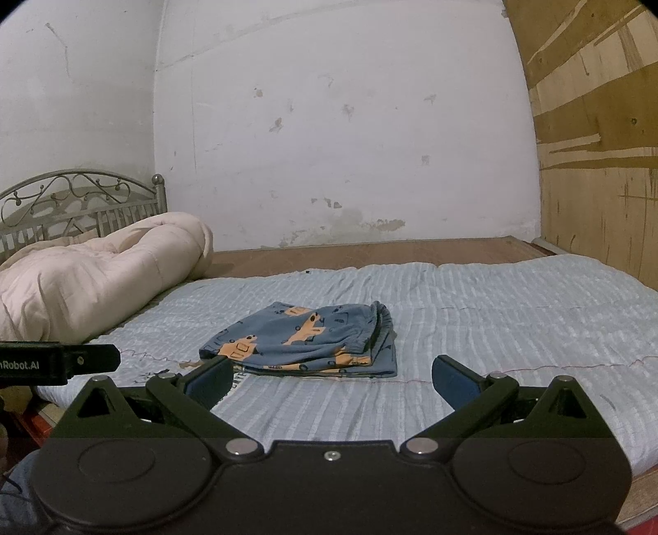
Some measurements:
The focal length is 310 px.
[request] Is the pants near (313, 342) farther from the camera than pixel (339, 206), or is it the other way around? Tell me briefly.
[reply] Pixel (339, 206).
[request] Find the distance between the stained white wall near (329, 144) and the camera. Tell me briefly.
[reply] Looks like 147.2 cm.
[request] camera to pixel (444, 250) distance pls
Tell me briefly.
[reply] About 119.6 cm from the camera.
